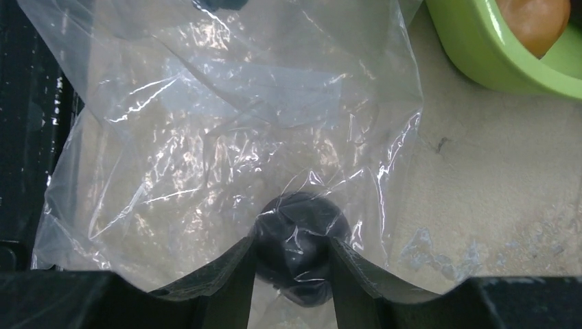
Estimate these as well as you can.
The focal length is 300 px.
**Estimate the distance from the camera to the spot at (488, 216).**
about 210 millimetres

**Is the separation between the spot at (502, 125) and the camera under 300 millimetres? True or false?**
true

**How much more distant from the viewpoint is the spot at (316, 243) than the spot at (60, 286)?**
about 114 millimetres

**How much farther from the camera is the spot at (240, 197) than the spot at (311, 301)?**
about 57 millimetres

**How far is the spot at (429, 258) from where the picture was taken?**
about 210 millimetres

